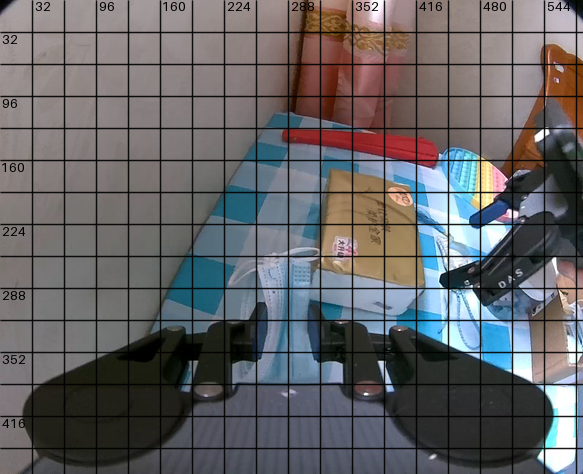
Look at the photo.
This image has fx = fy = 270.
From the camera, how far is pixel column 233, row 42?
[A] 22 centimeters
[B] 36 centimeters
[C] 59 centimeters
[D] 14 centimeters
A
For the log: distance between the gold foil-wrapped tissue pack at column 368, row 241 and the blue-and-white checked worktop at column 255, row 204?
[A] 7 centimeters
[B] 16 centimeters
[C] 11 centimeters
B
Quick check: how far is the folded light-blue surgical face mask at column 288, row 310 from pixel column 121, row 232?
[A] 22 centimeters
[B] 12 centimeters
B
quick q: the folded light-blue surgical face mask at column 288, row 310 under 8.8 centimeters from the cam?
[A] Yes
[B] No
B
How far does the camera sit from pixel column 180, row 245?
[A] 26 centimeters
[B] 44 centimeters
A
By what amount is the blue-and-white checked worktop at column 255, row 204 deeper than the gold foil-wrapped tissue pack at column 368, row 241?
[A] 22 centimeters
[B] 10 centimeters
B
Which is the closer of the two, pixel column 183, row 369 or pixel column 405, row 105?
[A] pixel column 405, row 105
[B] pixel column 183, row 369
B
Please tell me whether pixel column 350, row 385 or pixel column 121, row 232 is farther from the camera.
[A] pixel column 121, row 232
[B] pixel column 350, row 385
A
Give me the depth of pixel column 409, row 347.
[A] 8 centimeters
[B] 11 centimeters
A
